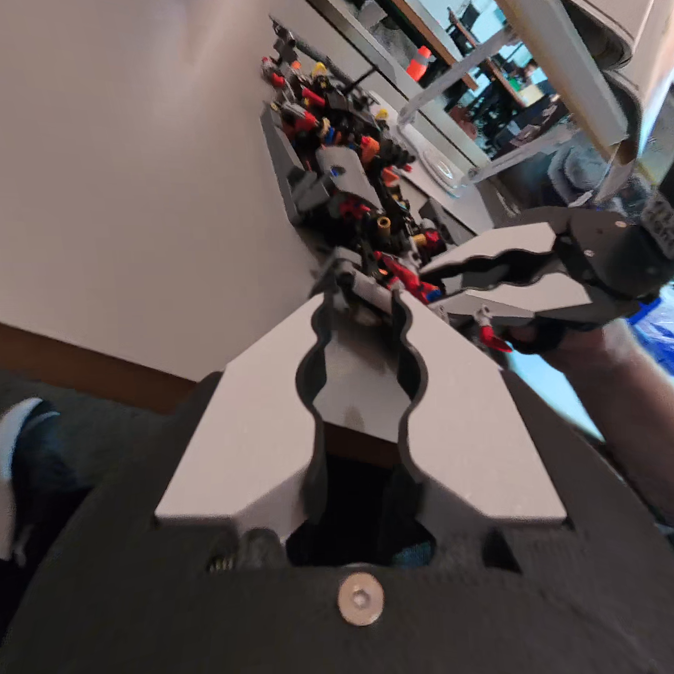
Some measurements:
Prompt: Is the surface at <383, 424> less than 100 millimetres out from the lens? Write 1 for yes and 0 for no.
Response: 0

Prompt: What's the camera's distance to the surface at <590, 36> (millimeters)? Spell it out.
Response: Three hundred twenty-eight millimetres

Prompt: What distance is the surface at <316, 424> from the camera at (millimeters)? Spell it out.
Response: Eighty millimetres

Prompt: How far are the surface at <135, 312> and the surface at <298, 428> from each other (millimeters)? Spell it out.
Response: Ninety-four millimetres

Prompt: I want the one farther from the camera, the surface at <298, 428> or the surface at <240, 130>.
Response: The surface at <240, 130>

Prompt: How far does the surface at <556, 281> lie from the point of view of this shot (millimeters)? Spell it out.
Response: Two hundred thirty-five millimetres

